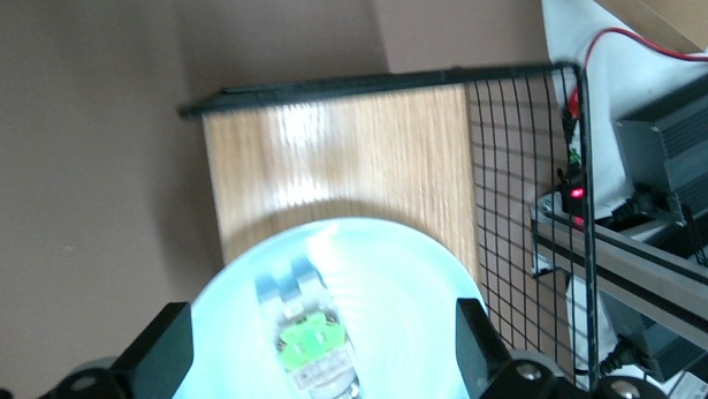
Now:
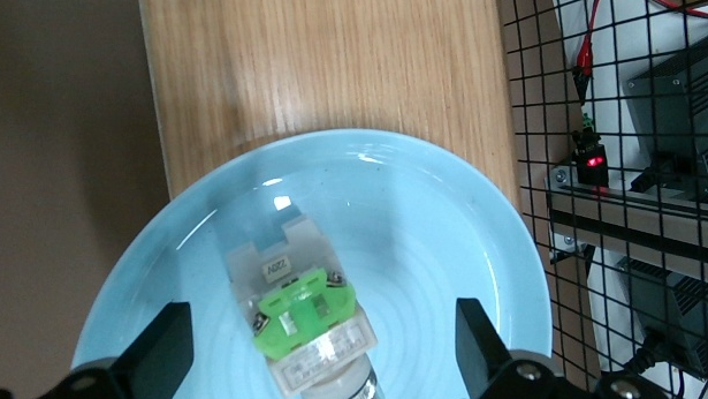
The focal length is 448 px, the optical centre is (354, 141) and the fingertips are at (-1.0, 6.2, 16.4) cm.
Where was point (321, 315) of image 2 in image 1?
[321, 343]
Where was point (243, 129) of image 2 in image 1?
[274, 210]
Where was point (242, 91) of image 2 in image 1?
[273, 185]
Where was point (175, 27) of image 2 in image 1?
[228, 142]
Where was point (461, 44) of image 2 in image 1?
[435, 142]
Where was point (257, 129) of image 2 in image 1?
[283, 210]
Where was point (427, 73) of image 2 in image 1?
[408, 165]
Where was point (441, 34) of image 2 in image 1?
[420, 136]
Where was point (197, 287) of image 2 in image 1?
[240, 316]
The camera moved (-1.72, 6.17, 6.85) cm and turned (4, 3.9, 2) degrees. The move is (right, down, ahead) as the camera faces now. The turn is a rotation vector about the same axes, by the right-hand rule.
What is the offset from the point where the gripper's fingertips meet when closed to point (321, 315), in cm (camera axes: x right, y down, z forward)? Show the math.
Same point in image 1: (321, 343)
Lens distortion: small
With the camera's turn undone = (321, 343) rotated by (-4, -3.9, -2) degrees = (296, 385)
Parallax in y = 385 − 315 = 70 px
Pixels from centre = 385 − 141 = 244 px
Depth = (focal length × move down − pixels from centre × move ahead) / parallax = (448 × 6.17 − 244 × 6.85) / 70 = (2764.16 − 1671.4) / 70 = 1092.76 / 70 = 15.6 cm
Right of the camera = (x − centre x) × depth / focal length = (321 − 354) × 15.6 / 448 = -1.1 cm
Down from the camera = (y − centre y) × depth / focal length = (315 − 141) × 15.6 / 448 = 6.1 cm
From the fingertips = (right, down, depth) − fingertips = (-1.1, 6.1, 15.6) − (-1.0, 6.2, 16.4) = (-0.1, -0.1, -0.8) cm
Is that point where the fingertips would close? yes
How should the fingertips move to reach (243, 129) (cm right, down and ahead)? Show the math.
Same point in image 1: (274, 210)
Lens distortion: small
With the camera's turn undone = (274, 210) rotated by (-4, -3.9, -2) degrees = (244, 247)
Parallax in y = 247 − 129 = 118 px
Pixels from centre = 247 − 141 = 106 px
Depth = (focal length × move down − pixels from centre × move ahead) / parallax = (448 × 6.17 − 106 × 6.85) / 118 = (2764.16 − 726.1) / 118 = 2038.06 / 118 = 17.3 cm
Right of the camera = (x − centre x) × depth / focal length = (243 − 354) × 17.3 / 448 = -4.3 cm
Down from the camera = (y − centre y) × depth / focal length = (129 − 141) × 17.3 / 448 = -0.5 cm
From the fingertips = (right, down, depth) − fingertips = (-4.3, -0.5, 17.3) − (-1.0, 6.2, 16.4) = (-3.3, -6.7, 0.9) cm
Is that point where the fingertips would close? no
